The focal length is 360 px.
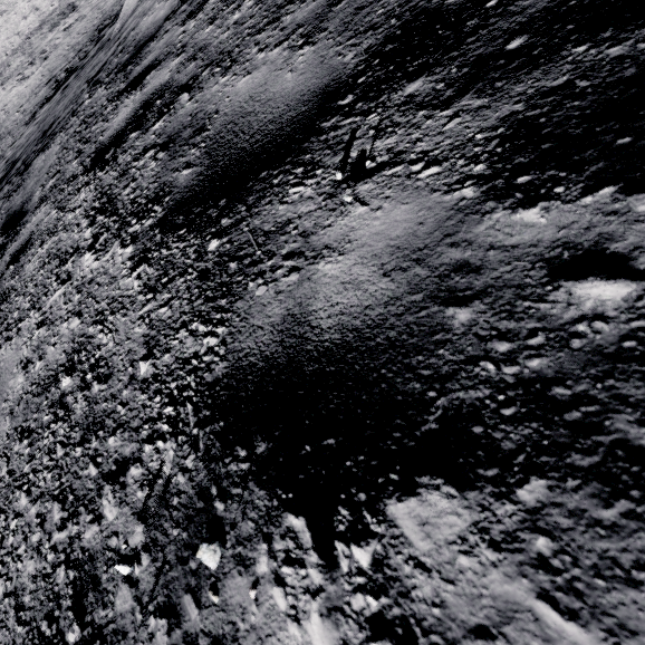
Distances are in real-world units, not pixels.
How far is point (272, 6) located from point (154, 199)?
1.46 meters

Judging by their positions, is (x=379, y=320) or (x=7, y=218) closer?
(x=379, y=320)

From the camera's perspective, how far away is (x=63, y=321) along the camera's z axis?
198 centimetres

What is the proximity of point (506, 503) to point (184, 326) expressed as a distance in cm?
108

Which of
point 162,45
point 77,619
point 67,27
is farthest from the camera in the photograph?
point 67,27

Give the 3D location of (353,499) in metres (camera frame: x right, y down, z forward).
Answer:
(0.06, 0.32, 0.63)

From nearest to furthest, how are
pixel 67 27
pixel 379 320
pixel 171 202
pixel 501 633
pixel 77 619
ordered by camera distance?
pixel 501 633 < pixel 379 320 < pixel 77 619 < pixel 171 202 < pixel 67 27

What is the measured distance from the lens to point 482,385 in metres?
0.59

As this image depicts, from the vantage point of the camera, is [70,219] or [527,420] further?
[70,219]

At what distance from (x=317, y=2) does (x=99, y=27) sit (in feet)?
101

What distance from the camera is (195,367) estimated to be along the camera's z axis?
111cm

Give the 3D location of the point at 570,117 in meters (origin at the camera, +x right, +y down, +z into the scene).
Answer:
(0.54, -0.45, 0.76)

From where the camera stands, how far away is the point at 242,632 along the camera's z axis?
654mm

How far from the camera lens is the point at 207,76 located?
2.35 meters

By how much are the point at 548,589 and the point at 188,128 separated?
8.08 feet

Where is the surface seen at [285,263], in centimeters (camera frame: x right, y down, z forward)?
(-11, -18, 109)

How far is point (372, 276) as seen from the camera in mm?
880

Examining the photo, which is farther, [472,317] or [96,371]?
[96,371]

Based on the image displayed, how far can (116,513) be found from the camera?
41.2 inches

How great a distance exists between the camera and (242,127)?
169 centimetres

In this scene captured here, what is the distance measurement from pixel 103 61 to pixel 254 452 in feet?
25.7

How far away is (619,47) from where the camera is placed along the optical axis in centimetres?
77

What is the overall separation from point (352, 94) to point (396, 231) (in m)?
0.72
